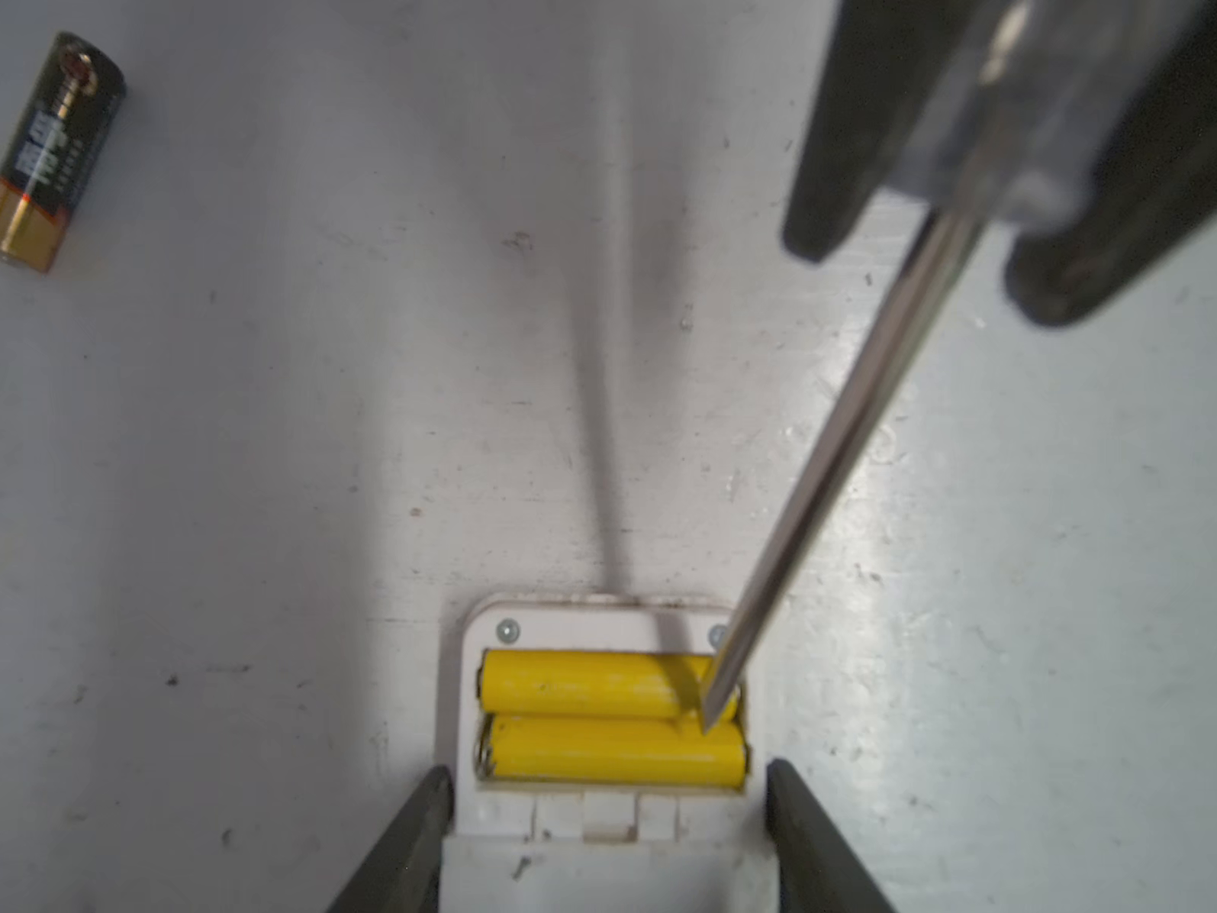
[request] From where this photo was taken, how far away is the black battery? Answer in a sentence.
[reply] The range from the camera to the black battery is 102 millimeters.
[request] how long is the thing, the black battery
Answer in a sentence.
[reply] The length of the black battery is about 43 millimeters.
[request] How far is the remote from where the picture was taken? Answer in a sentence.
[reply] Along the camera's viewing axis, the remote is 82 millimeters out.
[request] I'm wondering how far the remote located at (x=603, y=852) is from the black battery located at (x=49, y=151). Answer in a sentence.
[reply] The segment joining the black battery and the remote has a length of 160 millimeters.
